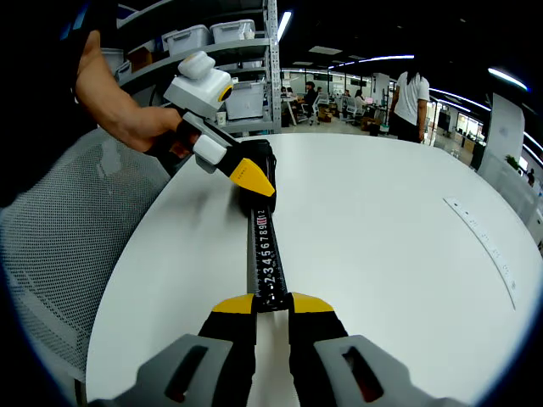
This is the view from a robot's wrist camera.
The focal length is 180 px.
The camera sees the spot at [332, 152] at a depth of 433 mm.
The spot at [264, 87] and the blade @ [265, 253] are 1207 mm apart.
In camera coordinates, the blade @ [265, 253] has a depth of 148 mm.
